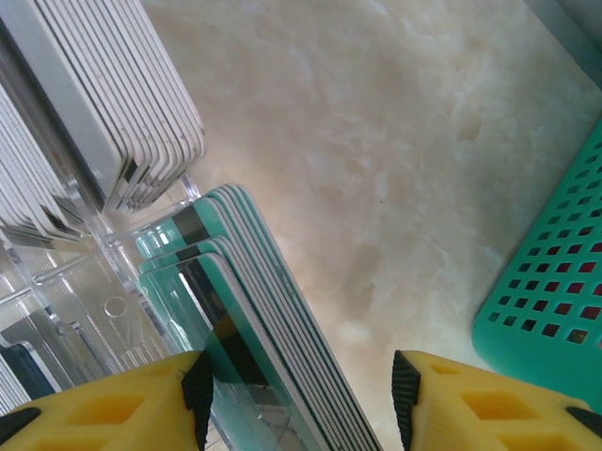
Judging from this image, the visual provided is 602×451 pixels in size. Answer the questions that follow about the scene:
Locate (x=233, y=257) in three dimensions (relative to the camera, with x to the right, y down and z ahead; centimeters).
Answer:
(-1.3, 0.5, 7.1)

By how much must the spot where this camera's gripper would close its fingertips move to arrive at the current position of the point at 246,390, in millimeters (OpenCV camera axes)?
(-13, 2, -9)

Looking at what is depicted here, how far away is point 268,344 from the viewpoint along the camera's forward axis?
0.073 meters

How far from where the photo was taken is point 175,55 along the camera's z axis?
168 mm

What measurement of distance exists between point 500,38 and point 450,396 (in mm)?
221

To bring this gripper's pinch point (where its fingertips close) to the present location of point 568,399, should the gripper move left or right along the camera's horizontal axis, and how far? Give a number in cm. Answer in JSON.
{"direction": "right", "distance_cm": 4.7}

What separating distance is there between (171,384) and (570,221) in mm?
203

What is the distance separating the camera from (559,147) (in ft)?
0.739

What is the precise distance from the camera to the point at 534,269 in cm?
18.8

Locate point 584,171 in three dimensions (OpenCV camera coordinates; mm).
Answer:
(159, -33, 205)

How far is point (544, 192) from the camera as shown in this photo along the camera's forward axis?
0.733 ft

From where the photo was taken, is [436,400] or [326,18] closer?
[436,400]

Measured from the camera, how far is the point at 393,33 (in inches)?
7.66

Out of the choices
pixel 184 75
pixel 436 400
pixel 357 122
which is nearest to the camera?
pixel 436 400

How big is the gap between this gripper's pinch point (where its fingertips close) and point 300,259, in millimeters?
95

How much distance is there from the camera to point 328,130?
0.616ft

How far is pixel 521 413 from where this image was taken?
65 millimetres

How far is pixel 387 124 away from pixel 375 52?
38mm

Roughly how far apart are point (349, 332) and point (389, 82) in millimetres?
134

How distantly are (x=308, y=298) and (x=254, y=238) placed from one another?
121 mm

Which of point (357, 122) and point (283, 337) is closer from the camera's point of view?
point (283, 337)

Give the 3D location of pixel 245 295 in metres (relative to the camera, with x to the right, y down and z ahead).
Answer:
(-0.011, 0.013, 0.072)

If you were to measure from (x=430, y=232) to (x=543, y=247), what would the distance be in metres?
0.058

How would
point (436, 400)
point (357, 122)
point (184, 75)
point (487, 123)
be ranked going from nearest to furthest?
1. point (436, 400)
2. point (184, 75)
3. point (357, 122)
4. point (487, 123)

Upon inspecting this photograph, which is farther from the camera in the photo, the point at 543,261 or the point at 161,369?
the point at 543,261

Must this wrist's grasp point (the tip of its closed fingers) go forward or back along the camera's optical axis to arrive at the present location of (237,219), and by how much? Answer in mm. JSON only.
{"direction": "back", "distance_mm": 22}

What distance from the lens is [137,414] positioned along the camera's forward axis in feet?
0.201
